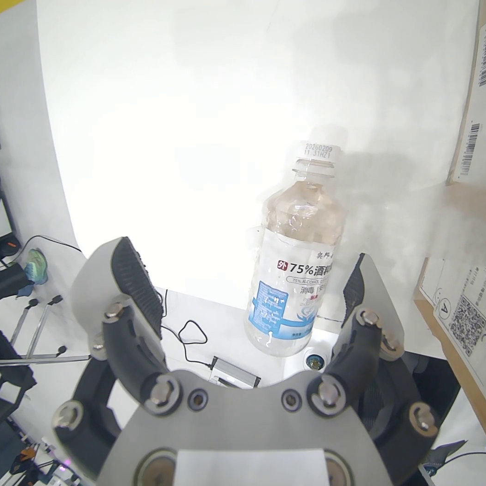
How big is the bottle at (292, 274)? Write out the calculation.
Actual size ≈ 17.2 cm
Opposite edges: (279, 356), (315, 144)
Size in pixels = √((315 - 279)² + (356 - 144)²) = 215 px
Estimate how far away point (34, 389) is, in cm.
246.2
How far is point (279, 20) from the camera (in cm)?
15.6
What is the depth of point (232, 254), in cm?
24.7
